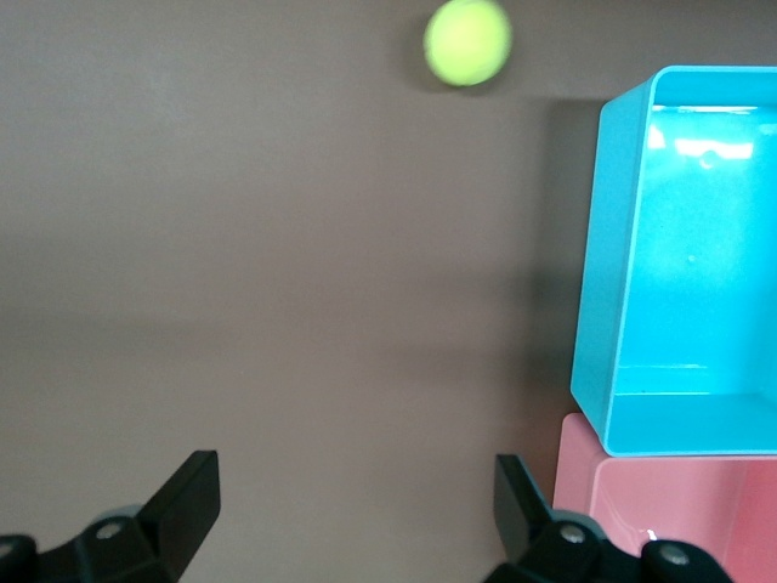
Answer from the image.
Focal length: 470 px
How far in front of the tool tip does the tennis ball sit along the gripper's pointing direction, ignoring sideways offset?
9.4 in
Sideways and up-down adjustment to point the claw at the tennis ball?
2.9 in to the right, then 9.4 in up
